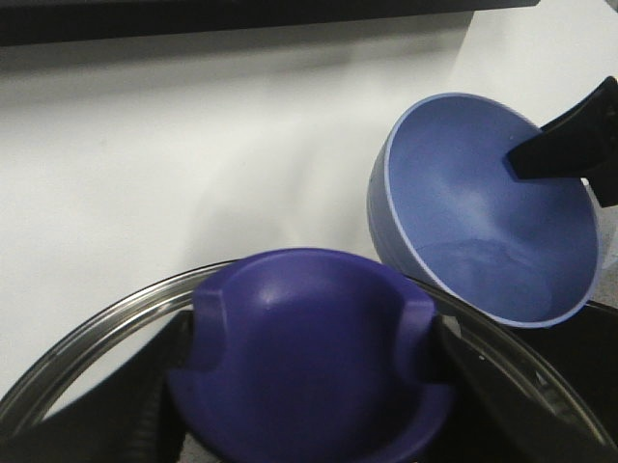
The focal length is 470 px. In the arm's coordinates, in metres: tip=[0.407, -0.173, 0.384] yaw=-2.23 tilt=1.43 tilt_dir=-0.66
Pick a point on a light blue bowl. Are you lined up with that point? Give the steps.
Light blue bowl: pixel (507, 243)
Spot straight below the gripper: (308, 347)
Gap right in the image ~ 0.133 m
Gap up in the image ~ 0.181 m
Image right, in the arm's axes = (cos(yaw), sin(yaw)) = (cos(-2.23), sin(-2.23)) = (-0.612, -0.790)
Image up, in the arm's axes = (-sin(yaw), cos(yaw)) = (0.790, -0.612)
Move = gap right * image right + gap up * image up = 0.133 * (-0.612, -0.790) + 0.181 * (0.790, -0.612) = (0.062, -0.216) m
New position = tip + move = (0.407, -0.173) + (0.062, -0.216) = (0.469, -0.389) m
Distance to move = sqrt(0.062**2 + (-0.216)**2) = 0.225 m
Lined up (within 0.02 m)? 0.225 >= 0.02, so no
